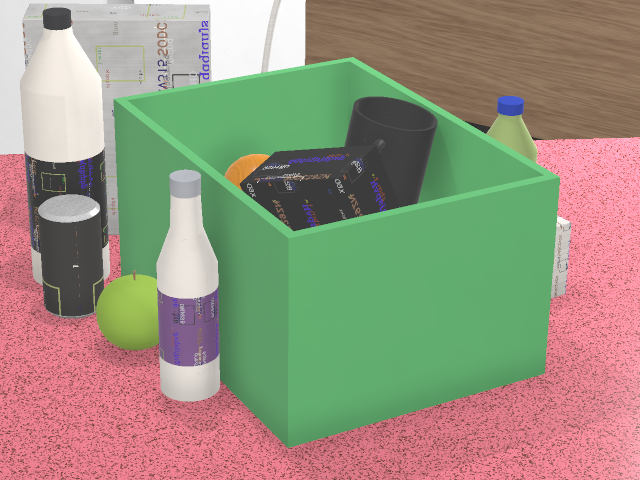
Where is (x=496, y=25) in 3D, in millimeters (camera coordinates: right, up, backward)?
(499, 606, -4716)

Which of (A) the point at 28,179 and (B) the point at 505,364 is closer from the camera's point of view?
(B) the point at 505,364

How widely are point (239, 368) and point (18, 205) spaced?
0.55m

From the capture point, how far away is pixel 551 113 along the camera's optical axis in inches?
185.79

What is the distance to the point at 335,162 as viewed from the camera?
1669 mm

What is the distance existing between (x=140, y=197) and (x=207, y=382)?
24.4cm

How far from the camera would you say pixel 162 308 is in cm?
162.7

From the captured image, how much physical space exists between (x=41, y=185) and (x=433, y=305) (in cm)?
48.5

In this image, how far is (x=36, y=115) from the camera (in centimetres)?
179.2

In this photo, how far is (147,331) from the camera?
171.4cm

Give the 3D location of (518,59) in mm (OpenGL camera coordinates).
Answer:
(561, 510, -4716)

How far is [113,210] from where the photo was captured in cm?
199.3

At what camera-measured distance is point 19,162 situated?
2.21 meters

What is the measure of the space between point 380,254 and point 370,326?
0.243 ft

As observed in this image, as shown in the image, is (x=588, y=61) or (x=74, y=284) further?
(x=588, y=61)

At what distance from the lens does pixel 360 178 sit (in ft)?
5.42

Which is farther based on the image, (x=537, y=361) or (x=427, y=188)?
(x=427, y=188)
